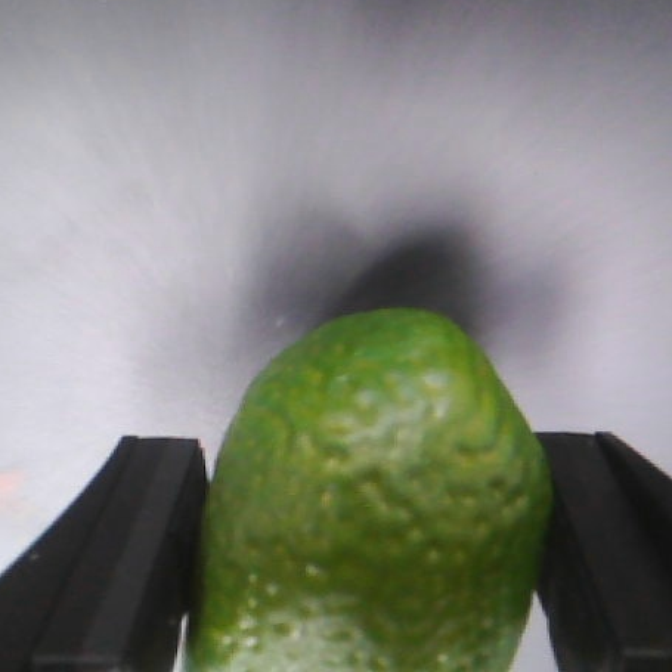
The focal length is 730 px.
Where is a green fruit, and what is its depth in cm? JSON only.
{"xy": [377, 510], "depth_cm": 9.1}
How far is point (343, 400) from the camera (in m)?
0.096
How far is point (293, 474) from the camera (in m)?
0.094
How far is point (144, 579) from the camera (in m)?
0.082
